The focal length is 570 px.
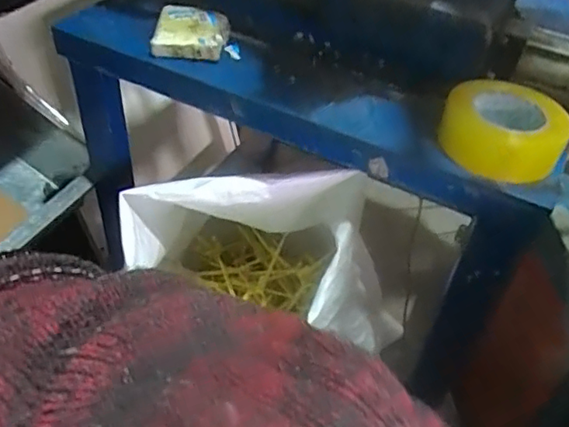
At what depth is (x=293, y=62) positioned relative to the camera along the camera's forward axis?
0.715 metres

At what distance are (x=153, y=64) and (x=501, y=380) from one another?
683 millimetres

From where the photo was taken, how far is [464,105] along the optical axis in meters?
0.603

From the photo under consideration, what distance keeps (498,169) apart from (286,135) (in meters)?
0.241

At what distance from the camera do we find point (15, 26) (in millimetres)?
966

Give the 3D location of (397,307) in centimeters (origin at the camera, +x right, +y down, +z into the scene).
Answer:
(24.4, 20.4, 123.4)

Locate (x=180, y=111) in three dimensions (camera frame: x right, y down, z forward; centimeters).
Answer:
(-23.4, -23.0, 129.6)

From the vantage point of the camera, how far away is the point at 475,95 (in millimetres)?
628

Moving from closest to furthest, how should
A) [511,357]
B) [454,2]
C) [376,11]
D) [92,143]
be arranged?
[454,2] < [376,11] < [511,357] < [92,143]

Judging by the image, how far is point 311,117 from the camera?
0.633 metres

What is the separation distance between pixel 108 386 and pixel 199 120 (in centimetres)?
124.5

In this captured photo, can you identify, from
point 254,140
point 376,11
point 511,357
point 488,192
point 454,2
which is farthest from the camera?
point 254,140

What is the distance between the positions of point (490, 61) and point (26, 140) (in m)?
0.790

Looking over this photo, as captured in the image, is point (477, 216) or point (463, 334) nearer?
point (477, 216)

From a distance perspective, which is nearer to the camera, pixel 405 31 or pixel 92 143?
pixel 405 31

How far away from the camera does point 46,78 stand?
998 mm

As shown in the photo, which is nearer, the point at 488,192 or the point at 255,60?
the point at 488,192

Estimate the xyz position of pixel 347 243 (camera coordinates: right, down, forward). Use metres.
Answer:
(0.079, 0.037, 0.715)

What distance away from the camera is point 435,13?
63.1 cm

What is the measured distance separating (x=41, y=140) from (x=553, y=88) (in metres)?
0.825

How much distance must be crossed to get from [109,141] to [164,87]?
0.271 m

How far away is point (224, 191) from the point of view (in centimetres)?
73.2

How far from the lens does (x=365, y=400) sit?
0.493 ft
